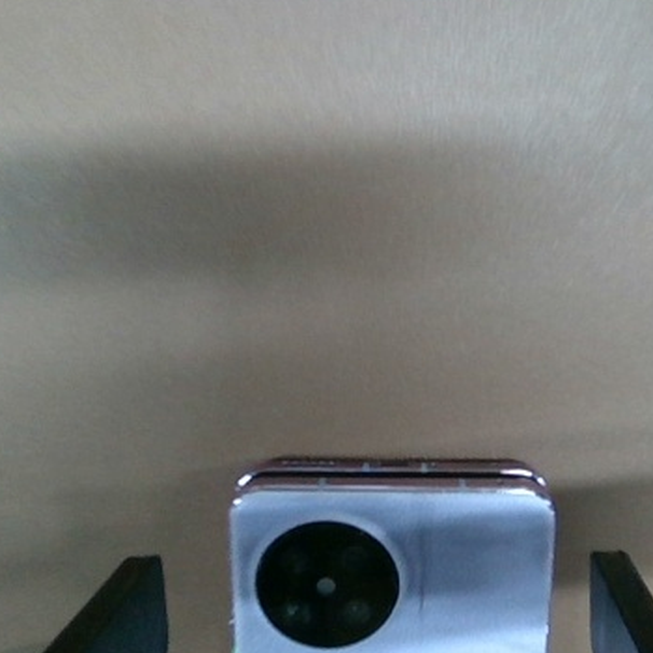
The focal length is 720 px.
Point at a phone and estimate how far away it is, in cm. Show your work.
Position in the image: (390, 579)
Opposite edges: (234, 603), (549, 603)
Size in the image = 549 - 234 = 315 px
Actual size ≈ 7.3 cm
Distance from the camera = focal length × actual size / size in the image = 720 × 7.3 / 315 = 16.7 cm
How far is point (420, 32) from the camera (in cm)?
15.5
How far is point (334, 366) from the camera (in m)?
0.170
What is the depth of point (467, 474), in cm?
17.0
